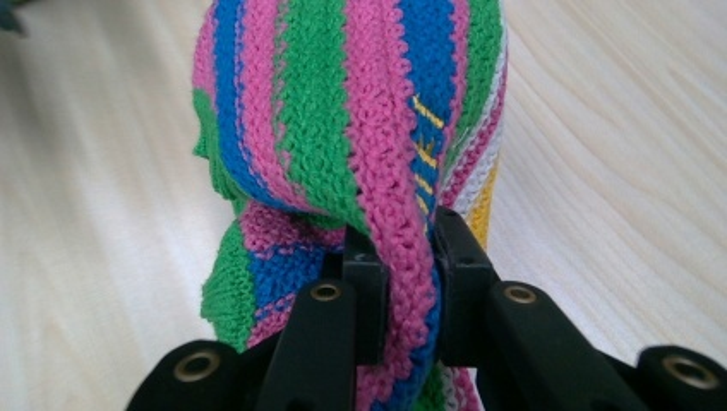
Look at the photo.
**Compute the norm of the vector from the striped cloth seen at <343, 129> to the spot at pixel <69, 194>.**
about 20.3 centimetres

**How far is the striped cloth seen at <343, 129> from me, looking through this camera?**
about 7.9 centimetres

**Out of the spot at pixel <160, 71> and the spot at pixel <628, 185>, which one is the farther away?**
the spot at pixel <160, 71>

**Report the depth value at the spot at pixel <69, 194>.**
about 20.5 centimetres

**What's the distance from my viewpoint to the spot at pixel <139, 89>?**
about 22.3 centimetres

**How far away from the viewer does the spot at pixel <163, 136> sit?**
about 21.2 centimetres

**distance camera the spot at pixel <369, 286>**
about 7.2 centimetres

**Tell me if the spot at pixel <33, 384> is nearer to the camera than 30 centimetres. (Y/N)**
Y

